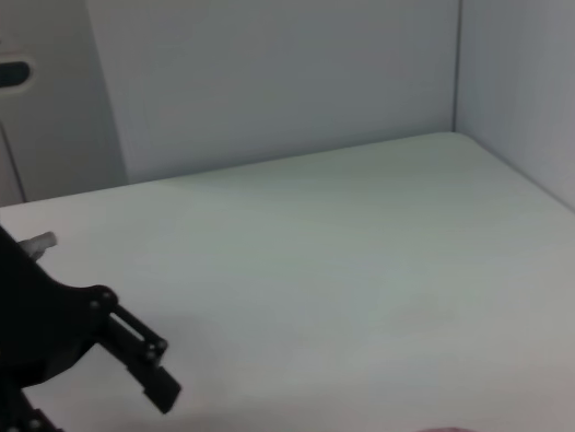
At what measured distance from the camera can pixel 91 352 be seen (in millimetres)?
485

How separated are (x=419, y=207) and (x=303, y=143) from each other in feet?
0.605

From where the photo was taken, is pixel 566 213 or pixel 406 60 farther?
pixel 406 60

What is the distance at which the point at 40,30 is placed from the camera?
0.926 m

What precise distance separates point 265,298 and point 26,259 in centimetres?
22.6

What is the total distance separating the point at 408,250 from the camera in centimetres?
57.1

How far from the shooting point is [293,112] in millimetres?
743

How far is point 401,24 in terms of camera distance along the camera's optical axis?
723mm

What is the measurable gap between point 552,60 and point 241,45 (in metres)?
0.308

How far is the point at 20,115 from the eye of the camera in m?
0.987

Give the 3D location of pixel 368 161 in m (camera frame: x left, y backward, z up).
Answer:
(-0.090, -0.731, 0.061)

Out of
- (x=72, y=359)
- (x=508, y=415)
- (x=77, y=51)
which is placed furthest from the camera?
(x=77, y=51)

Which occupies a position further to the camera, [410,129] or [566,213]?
[410,129]

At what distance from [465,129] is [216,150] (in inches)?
11.47

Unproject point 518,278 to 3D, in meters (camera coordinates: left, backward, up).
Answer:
(-0.184, -0.527, -0.050)

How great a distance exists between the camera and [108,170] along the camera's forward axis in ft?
3.438

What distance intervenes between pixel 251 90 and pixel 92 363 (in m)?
0.358

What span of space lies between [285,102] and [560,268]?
1.131 ft

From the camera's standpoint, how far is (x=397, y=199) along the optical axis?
2.139 feet

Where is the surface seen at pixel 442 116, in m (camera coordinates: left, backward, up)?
(-0.185, -0.788, 0.119)

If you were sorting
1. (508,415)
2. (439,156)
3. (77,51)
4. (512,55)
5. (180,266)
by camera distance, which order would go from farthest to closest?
(77,51)
(439,156)
(512,55)
(180,266)
(508,415)

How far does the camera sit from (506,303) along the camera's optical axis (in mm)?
501

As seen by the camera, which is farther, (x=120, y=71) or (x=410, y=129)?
(x=410, y=129)
